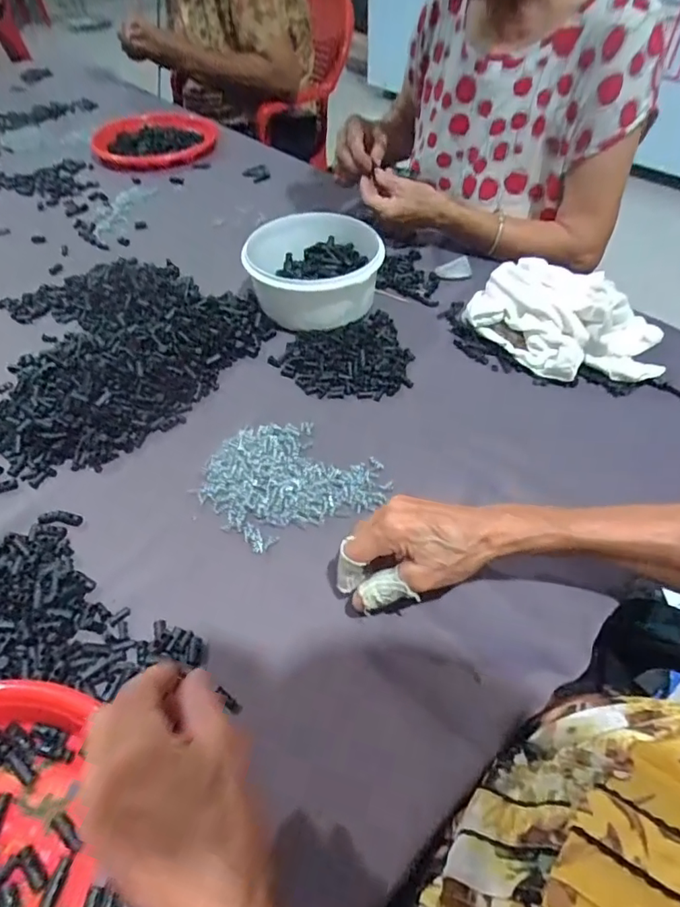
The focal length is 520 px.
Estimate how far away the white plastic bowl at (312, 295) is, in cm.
63.4
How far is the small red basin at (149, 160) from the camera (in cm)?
99.3
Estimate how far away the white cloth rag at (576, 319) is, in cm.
57.8
